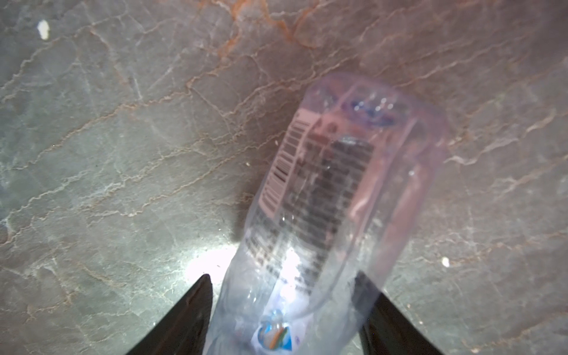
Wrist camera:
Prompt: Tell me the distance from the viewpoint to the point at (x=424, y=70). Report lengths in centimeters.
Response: Around 9.2 centimeters.

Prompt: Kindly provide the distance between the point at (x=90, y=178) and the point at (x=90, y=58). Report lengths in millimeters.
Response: Around 57 millimeters.

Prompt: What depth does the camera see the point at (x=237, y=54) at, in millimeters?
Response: Around 93 millimeters.

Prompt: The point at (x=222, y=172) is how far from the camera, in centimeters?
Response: Around 10.6 centimeters.

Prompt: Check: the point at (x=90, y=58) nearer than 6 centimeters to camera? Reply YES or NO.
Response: NO.

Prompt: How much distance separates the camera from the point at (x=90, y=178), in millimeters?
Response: Around 109 millimeters.

